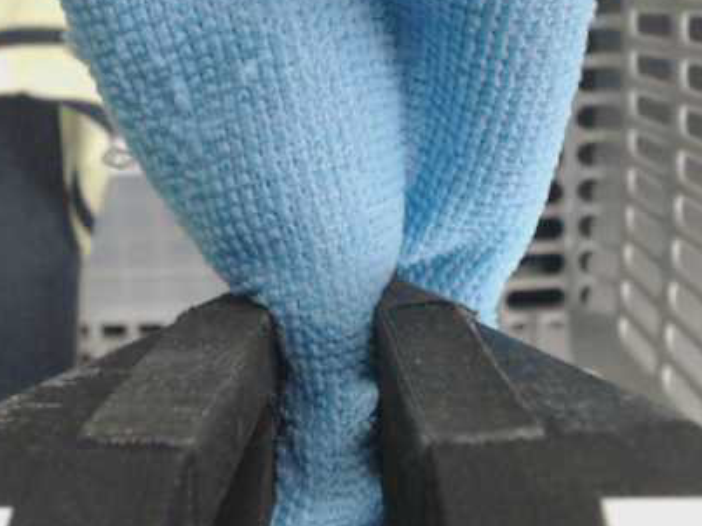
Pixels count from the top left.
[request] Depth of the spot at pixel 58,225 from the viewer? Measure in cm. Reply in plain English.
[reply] The depth of the spot at pixel 58,225 is 30.0 cm.
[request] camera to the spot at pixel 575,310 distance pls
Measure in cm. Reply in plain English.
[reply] In camera coordinates, the spot at pixel 575,310 has a depth of 34.7 cm.
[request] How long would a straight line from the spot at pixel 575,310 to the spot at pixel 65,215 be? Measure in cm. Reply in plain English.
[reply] The direct distance between the spot at pixel 575,310 and the spot at pixel 65,215 works out to 15.7 cm.
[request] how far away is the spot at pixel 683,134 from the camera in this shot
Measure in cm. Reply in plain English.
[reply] The camera's distance to the spot at pixel 683,134 comes out to 30.0 cm.
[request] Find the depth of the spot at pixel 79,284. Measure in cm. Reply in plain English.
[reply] From the lens, the spot at pixel 79,284 is about 30.6 cm away.
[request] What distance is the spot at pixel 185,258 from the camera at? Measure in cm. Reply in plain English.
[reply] Looking through the camera, the spot at pixel 185,258 is about 31.9 cm away.
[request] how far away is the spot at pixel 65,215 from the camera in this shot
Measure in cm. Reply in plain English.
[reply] Measured from the camera, the spot at pixel 65,215 is 30.0 cm away.
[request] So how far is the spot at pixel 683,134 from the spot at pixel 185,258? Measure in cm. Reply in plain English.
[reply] Taking depth into account, the spot at pixel 683,134 and the spot at pixel 185,258 are 14.3 cm apart.
